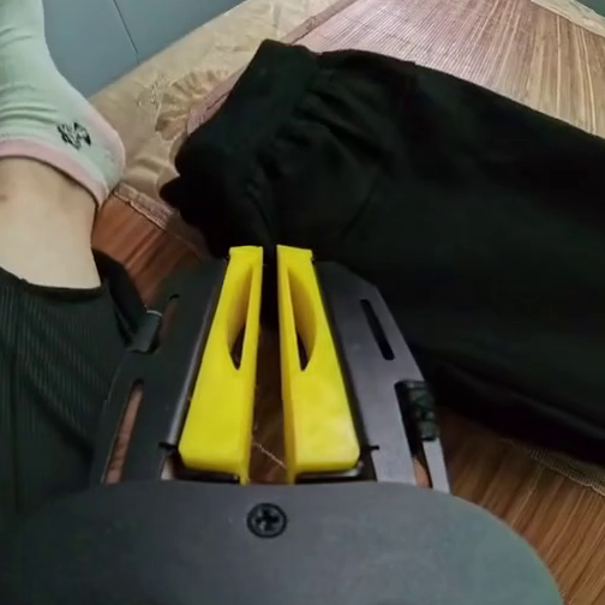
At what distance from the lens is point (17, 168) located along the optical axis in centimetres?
16.5

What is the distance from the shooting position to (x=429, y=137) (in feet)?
0.77

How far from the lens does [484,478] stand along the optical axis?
7.45 inches

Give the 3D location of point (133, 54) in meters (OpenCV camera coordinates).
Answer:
(-0.564, -0.836, 0.855)

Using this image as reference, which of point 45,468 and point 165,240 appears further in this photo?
point 165,240

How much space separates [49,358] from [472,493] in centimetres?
25.6

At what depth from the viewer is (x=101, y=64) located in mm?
787

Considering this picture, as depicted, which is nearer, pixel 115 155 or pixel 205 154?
pixel 205 154

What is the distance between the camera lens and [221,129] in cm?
21.4

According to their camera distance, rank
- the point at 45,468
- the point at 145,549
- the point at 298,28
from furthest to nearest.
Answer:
the point at 298,28 → the point at 45,468 → the point at 145,549

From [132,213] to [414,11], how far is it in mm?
508

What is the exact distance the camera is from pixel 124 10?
70.6 cm

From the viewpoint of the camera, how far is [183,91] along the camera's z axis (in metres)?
0.29

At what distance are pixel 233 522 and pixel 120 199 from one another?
301 millimetres

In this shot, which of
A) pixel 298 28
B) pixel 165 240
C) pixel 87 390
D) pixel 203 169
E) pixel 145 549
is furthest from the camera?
pixel 298 28

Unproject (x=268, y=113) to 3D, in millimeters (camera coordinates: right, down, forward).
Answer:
(-23, -140, 225)

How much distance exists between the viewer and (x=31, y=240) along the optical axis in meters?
0.16

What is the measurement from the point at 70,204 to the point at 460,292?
0.908ft

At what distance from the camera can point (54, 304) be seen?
156 millimetres

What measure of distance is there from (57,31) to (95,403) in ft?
3.60

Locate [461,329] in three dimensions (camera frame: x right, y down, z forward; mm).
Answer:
(94, 18, 191)

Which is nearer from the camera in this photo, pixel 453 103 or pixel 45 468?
pixel 45 468
